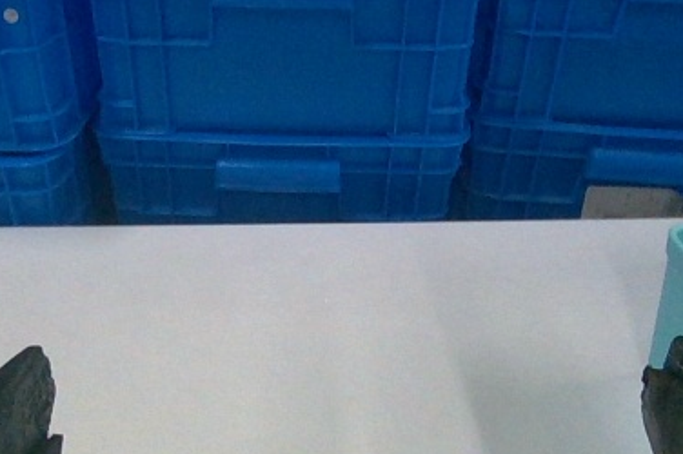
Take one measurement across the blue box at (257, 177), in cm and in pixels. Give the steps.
Physical size ≈ 29.1 cm
Edge pixels: (110, 171), (449, 185)
Size in the image = √((449 - 110)² + (185 - 171)²) = 339 px
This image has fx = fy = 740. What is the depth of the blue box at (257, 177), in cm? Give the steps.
Distance = focal length × physical size / size in the image = 740 × 29.1 / 339 = 63.5 cm
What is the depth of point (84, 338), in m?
0.480
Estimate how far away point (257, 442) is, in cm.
40.6
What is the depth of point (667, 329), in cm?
40.8
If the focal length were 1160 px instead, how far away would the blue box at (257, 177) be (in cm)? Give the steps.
Distance = focal length × physical size / size in the image = 1160 × 29.1 / 339 = 99.6 cm
